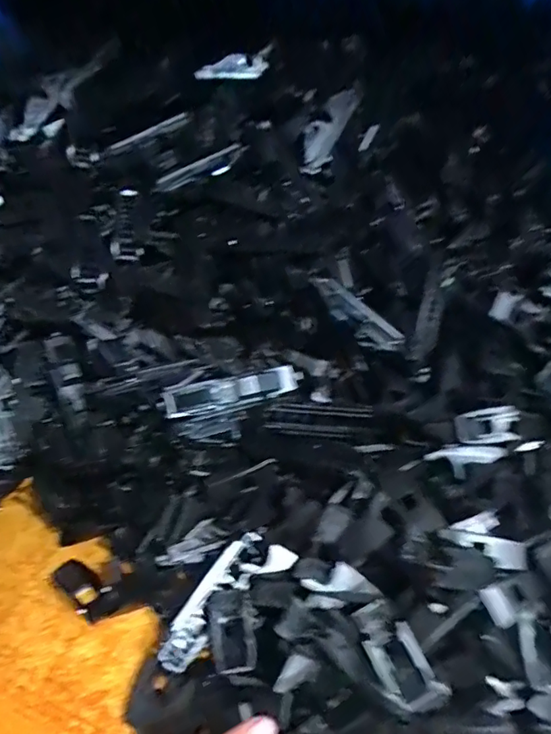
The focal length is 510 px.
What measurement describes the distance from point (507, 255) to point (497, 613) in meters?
0.24

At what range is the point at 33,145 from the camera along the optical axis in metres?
0.44

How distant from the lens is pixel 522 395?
28.8cm

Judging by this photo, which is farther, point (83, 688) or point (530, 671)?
point (83, 688)

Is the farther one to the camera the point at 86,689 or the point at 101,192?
the point at 101,192

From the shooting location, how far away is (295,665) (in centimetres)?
21.7

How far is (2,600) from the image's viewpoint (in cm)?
28.8

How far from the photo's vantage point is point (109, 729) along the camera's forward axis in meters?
0.24

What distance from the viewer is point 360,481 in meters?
0.28

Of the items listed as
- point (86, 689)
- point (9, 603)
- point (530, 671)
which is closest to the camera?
point (530, 671)

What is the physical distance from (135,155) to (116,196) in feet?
0.11

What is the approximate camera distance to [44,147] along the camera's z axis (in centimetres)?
42.7

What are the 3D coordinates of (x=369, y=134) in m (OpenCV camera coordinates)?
(0.068, -0.168, 0.365)

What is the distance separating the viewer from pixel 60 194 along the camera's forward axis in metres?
0.39

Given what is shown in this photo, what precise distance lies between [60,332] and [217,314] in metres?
0.11

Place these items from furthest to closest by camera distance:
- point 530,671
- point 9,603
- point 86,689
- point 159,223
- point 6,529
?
point 159,223
point 6,529
point 9,603
point 86,689
point 530,671

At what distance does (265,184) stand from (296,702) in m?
0.31

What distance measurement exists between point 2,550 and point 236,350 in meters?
0.19

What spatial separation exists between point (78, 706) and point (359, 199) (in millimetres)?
343

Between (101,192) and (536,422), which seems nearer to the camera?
(536,422)

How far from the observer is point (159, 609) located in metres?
0.28

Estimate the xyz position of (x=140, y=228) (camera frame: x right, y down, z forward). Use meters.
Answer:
(-0.100, -0.103, 0.375)

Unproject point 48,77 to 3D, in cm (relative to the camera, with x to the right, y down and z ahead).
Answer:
(-20.1, -25.6, 44.7)
